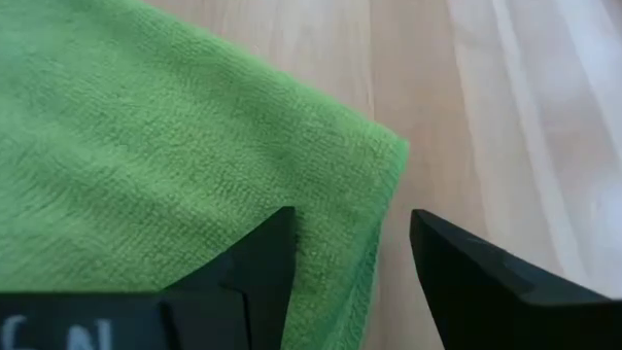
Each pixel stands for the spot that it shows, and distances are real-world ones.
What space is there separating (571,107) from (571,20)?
0.08m

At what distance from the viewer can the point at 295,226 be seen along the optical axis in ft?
0.36

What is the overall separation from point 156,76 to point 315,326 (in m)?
0.10

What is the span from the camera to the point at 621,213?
156mm

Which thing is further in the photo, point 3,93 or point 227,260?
point 3,93

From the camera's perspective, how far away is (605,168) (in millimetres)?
166

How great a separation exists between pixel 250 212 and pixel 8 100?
0.269 ft

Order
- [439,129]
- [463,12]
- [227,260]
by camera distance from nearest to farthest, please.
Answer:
[227,260] → [439,129] → [463,12]

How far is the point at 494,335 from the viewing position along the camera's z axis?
0.06m

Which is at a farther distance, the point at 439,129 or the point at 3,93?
the point at 439,129

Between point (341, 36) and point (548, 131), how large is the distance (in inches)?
4.48

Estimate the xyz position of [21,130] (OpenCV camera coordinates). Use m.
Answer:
(-0.088, -0.014, 0.102)

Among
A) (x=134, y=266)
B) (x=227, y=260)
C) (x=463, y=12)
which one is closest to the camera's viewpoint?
(x=227, y=260)

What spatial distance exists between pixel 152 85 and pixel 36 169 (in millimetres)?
44

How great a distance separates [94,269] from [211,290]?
0.06 meters

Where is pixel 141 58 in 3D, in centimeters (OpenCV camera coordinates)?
(-6.2, -4.3, 12.2)

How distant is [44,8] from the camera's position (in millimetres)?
119

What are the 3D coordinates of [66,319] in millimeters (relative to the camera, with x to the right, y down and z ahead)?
(-27, 16, 37)

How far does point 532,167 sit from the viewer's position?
0.501 ft

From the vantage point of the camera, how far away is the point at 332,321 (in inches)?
4.04

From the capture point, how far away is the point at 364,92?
14.3 cm

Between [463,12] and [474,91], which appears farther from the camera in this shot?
[463,12]

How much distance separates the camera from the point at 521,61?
18.4 cm
